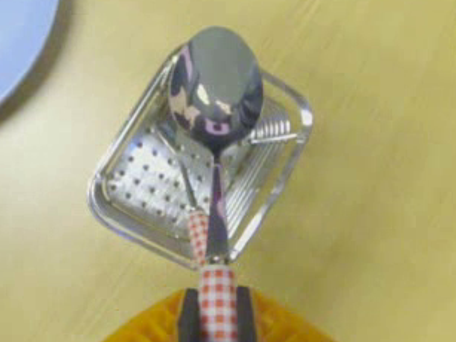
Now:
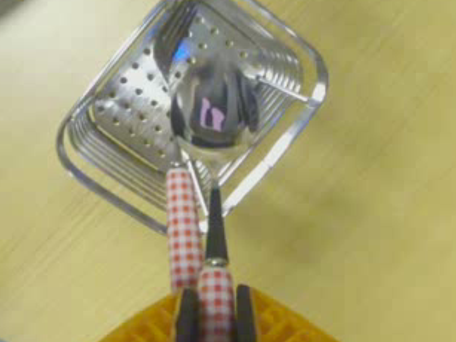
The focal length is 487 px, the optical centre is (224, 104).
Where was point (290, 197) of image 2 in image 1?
[302, 246]
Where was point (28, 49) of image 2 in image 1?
[40, 140]
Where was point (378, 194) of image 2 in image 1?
[382, 231]
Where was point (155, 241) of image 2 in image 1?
hidden
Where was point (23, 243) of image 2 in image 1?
[56, 324]
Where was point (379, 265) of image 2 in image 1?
[401, 298]
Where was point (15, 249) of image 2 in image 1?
[49, 330]
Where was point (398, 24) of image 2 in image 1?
[365, 75]
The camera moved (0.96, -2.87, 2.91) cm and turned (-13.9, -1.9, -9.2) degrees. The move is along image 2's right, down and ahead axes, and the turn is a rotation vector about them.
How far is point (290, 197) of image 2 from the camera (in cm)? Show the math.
Match in image 1: (302, 246)
Lens distortion: too large to triangulate
Depth by eye ~ 31.5 cm
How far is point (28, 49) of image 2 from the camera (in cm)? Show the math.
Match in image 1: (40, 140)
Lens distortion: too large to triangulate
Depth by eye ~ 27.9 cm
